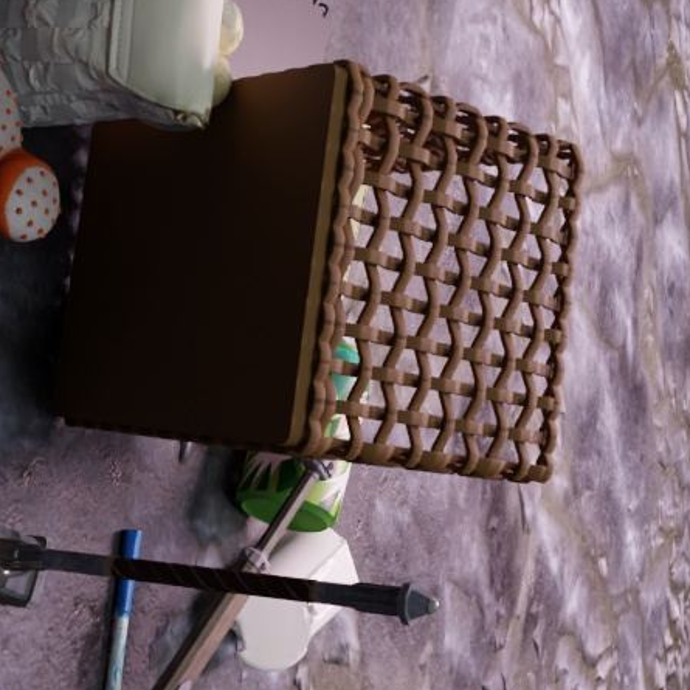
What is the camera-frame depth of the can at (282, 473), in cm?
115.1
